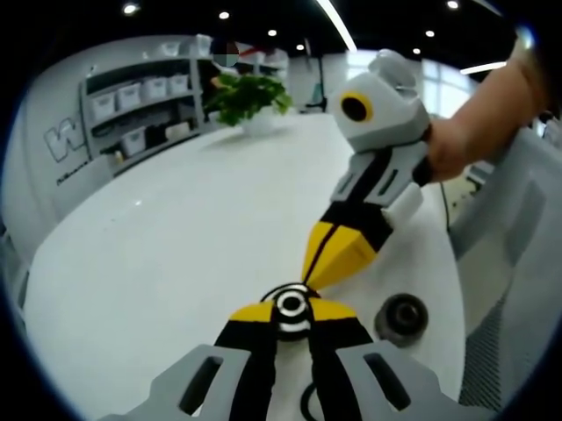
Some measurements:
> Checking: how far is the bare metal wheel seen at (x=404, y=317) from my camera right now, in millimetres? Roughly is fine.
roughly 98 millimeters
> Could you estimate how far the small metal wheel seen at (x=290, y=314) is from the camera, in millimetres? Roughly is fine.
roughly 114 millimeters
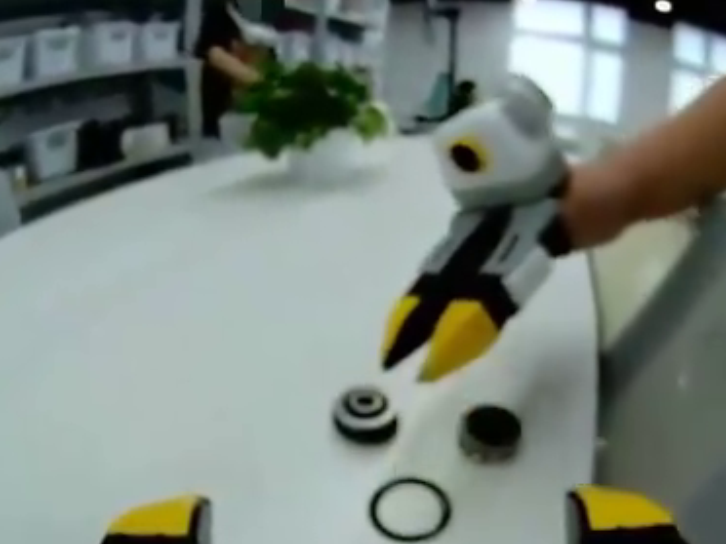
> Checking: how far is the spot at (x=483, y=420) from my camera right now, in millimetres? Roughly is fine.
roughly 247 millimeters
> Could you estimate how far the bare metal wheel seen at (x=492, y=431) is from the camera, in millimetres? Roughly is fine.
roughly 237 millimeters
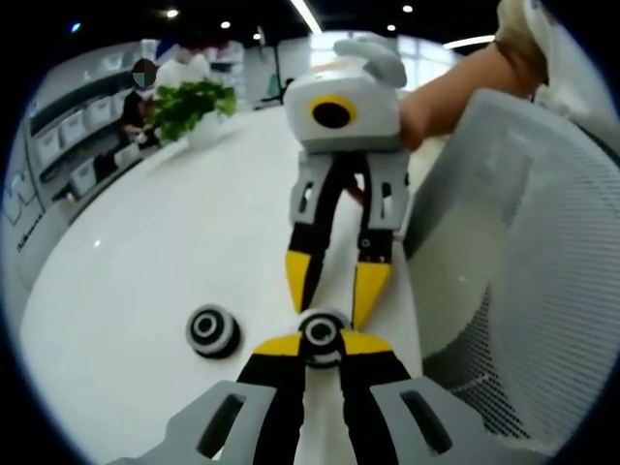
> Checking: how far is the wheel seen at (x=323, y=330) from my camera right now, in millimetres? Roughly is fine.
roughly 131 millimeters
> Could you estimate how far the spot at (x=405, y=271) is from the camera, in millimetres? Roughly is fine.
roughly 180 millimeters
